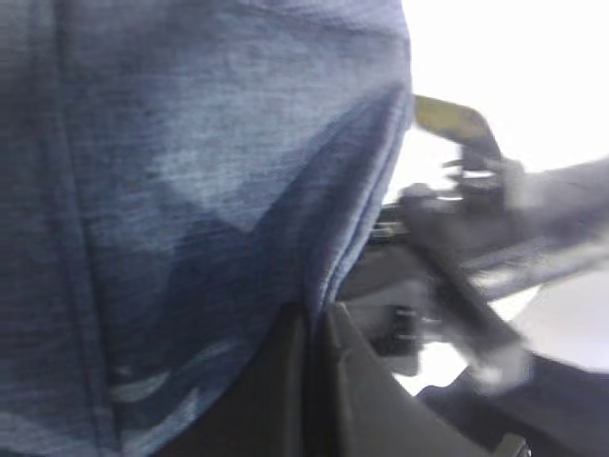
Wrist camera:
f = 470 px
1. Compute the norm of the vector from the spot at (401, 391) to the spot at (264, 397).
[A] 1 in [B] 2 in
[A] 1 in
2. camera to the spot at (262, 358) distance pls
4 in.
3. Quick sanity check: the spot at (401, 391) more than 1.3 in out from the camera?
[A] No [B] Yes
[B] Yes
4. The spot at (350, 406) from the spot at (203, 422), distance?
1 in.
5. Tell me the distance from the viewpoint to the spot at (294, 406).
3 in.
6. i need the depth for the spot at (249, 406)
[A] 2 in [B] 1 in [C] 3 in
[C] 3 in
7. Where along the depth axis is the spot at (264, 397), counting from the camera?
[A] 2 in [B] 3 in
[B] 3 in
